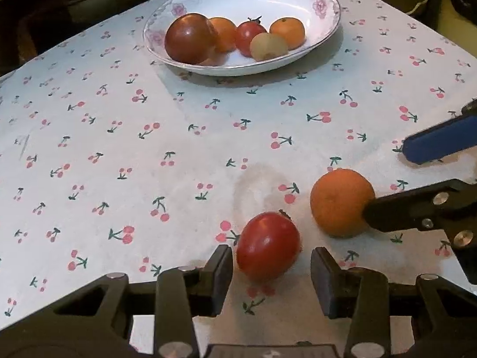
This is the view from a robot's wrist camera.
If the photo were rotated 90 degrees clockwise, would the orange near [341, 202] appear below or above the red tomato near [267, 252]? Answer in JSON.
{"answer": "below"}

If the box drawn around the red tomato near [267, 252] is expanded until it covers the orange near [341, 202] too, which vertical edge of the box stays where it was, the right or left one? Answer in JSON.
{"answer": "left"}

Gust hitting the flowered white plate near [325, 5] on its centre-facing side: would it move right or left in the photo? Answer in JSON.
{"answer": "right"}

